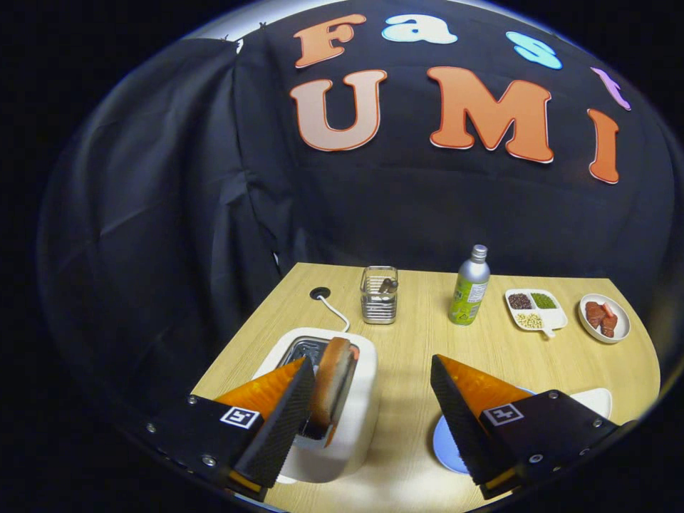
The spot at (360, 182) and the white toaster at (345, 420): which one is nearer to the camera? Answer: white toaster at (345, 420)
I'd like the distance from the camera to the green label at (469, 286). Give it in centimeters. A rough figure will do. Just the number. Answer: 38
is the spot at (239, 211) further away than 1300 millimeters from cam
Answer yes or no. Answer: no
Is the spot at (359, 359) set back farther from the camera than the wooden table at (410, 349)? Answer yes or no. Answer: no
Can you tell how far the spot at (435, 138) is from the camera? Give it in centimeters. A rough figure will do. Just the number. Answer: 52
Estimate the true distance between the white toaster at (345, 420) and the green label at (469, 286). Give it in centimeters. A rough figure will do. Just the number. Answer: 35
